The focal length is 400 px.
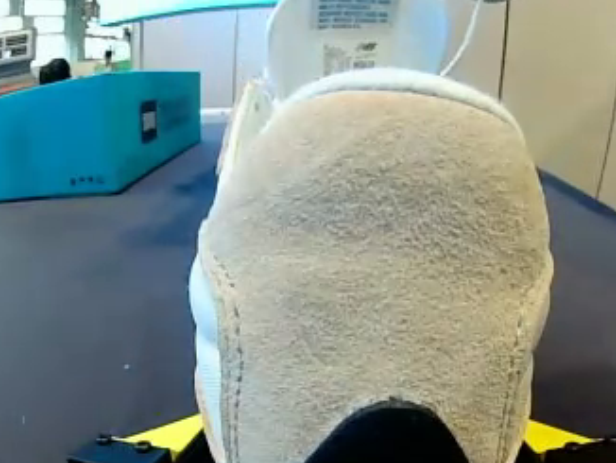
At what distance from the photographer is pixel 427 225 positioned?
68mm

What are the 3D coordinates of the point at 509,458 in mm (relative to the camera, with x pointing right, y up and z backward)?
(42, -48, -67)

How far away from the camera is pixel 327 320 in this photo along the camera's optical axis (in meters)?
0.068

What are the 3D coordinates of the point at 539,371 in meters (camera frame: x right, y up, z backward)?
(0.111, -0.067, -0.161)

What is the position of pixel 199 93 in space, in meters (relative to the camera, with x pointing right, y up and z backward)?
(-0.211, 0.262, -0.712)

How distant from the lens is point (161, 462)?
72 mm

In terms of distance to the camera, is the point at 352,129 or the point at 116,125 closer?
the point at 352,129

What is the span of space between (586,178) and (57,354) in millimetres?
2665

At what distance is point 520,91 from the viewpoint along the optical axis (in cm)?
193.2

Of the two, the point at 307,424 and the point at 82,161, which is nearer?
the point at 307,424

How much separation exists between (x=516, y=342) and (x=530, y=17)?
2.383 m

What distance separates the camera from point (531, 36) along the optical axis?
1789mm

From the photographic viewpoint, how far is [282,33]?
0.136 metres

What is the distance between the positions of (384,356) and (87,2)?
24.501 ft

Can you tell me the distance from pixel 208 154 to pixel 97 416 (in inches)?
21.20

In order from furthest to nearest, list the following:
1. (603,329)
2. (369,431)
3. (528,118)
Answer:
(528,118)
(603,329)
(369,431)

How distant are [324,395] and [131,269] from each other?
0.232 metres

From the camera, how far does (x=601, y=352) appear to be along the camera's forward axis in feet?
0.553

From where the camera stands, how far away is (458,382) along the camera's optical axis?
0.066 meters

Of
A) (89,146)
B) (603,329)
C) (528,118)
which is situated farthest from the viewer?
(528,118)

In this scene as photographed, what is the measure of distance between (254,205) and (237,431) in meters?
0.043

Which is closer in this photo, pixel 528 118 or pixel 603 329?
pixel 603 329

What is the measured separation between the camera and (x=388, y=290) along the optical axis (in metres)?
0.068
